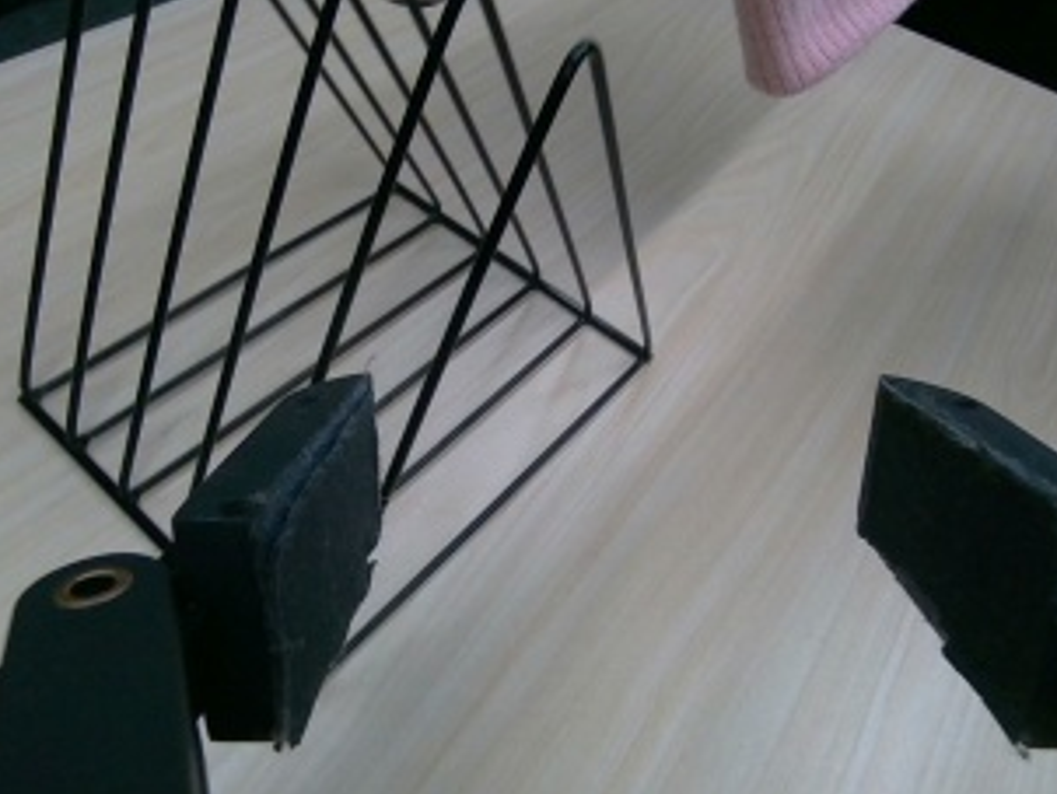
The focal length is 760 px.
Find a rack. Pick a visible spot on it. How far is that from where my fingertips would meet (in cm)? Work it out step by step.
Where the fingertips would meet: at (621, 428), depth: about 11.4 cm
Rack: at (323, 264), depth: about 35.0 cm
Ahead = object depth - fingertip depth = 35.0 - 11.4 = 23.6 cm
Right of the fingertips: about -11.7 cm
Down from the fingertips: about -6.0 cm
Distance = sqrt(ahead^2 + right^2 + down^2) = sqrt(23.6^2 + (-11.7)^2 + (-6.0)^2) = 27.0 cm
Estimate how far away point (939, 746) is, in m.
0.254
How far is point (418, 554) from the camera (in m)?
0.270
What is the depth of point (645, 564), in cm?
28.0
